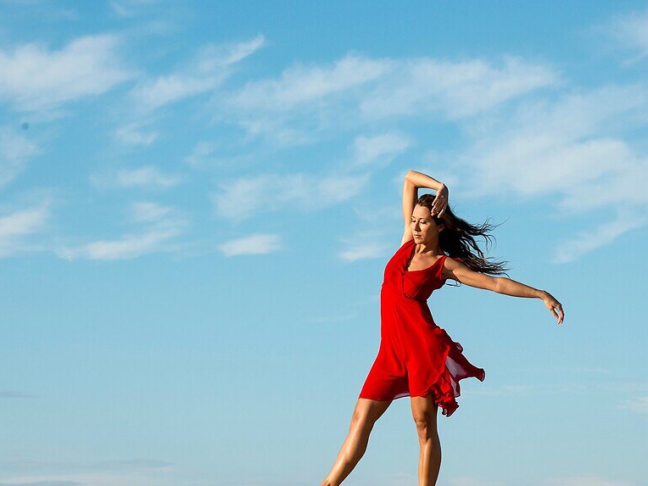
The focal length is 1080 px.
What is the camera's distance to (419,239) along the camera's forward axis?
9.53 metres

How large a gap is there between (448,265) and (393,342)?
32.2 inches

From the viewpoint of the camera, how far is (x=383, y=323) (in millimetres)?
9516

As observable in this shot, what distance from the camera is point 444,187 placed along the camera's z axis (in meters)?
9.57

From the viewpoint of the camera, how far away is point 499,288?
922 cm

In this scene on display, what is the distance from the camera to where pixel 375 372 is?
31.0 ft

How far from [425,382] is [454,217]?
1.57 meters

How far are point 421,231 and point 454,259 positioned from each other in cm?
38

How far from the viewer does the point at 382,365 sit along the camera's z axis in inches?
371

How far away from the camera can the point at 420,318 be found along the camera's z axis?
9.34 m

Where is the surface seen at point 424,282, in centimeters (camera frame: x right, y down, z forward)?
(87, 35, 937)

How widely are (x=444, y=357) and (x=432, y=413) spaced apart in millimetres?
495

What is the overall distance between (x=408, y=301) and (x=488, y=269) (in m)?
0.85

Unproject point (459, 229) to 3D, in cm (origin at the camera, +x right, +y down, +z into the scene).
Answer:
(122, -12, 979)

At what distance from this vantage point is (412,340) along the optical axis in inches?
365

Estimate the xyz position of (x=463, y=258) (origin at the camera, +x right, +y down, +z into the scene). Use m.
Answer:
(1.26, 0.14, 9.78)

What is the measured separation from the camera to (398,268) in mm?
9512

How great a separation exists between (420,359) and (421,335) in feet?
0.68
